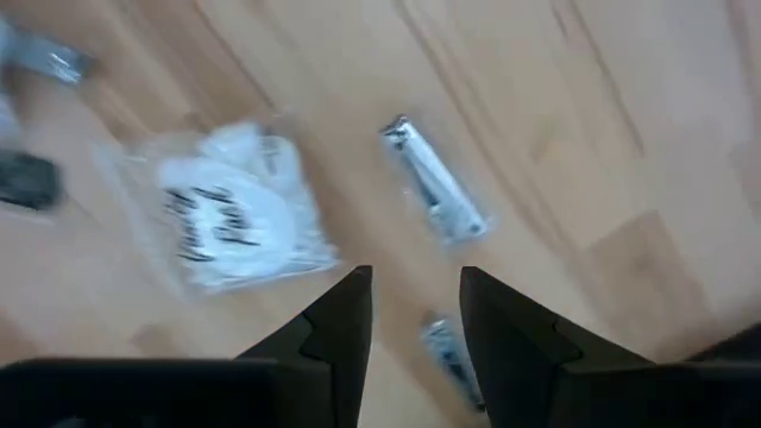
What's the planar correction from the current tool axis to the white printed packet at (215, 192)? Reply in plain English.
Roughly 9.0 cm left and 0.1 cm up.

how far in front of the tool tip is the white printed packet at (215, 192), along the approach
Reply in plain English.
Approximately 8.1 cm.

